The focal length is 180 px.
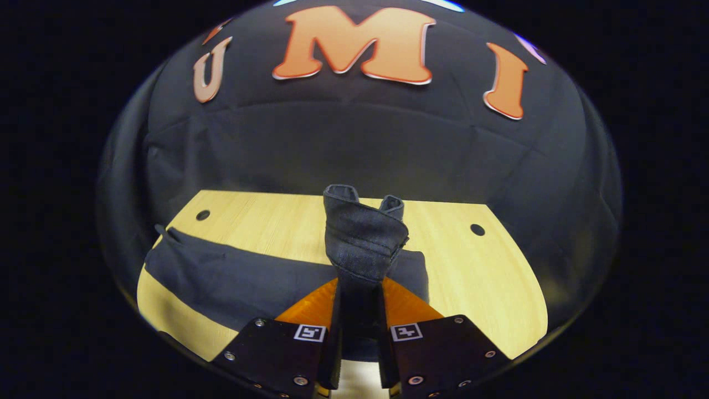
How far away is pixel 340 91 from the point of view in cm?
32.1

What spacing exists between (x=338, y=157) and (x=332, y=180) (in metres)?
0.08

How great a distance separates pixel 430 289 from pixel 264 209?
48.9cm

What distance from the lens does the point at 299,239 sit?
1.303ft

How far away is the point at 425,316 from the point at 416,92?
0.44 meters

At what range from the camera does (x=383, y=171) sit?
47.8 centimetres

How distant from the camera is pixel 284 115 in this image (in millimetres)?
369

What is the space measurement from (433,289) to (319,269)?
0.757ft

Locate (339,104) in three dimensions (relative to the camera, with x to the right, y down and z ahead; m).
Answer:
(-0.036, -0.258, 0.347)

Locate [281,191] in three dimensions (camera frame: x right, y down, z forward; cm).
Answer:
(-24.3, -4.7, 54.6)

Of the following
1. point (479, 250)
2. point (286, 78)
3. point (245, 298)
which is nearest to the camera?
point (245, 298)

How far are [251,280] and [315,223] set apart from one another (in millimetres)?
233

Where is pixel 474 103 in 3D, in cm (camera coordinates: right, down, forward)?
(29.9, -28.4, 30.0)

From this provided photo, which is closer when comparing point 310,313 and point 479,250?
point 310,313

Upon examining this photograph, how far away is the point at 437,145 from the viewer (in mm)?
406

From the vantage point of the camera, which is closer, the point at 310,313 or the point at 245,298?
the point at 310,313

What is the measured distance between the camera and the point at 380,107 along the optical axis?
1.138 feet

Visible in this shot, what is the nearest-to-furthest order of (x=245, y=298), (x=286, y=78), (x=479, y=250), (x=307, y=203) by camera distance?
1. (x=245, y=298)
2. (x=286, y=78)
3. (x=479, y=250)
4. (x=307, y=203)

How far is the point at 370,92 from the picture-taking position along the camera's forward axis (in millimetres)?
320

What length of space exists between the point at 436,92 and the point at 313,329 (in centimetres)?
47.7

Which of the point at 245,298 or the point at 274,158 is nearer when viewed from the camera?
the point at 245,298

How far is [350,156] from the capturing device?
449 millimetres

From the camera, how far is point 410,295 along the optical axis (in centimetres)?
10.6
